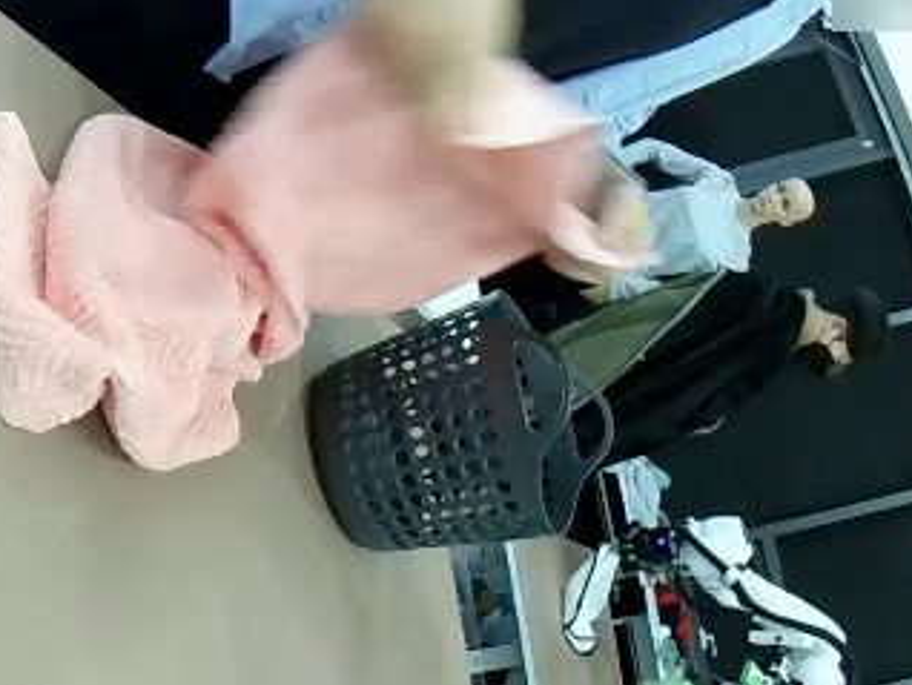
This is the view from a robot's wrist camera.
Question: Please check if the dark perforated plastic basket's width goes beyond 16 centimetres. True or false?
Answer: true

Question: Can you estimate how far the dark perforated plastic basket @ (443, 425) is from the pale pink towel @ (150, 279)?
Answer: About 32.5 centimetres apart.

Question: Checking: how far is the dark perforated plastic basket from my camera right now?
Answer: The dark perforated plastic basket sits about 89.7 centimetres away.

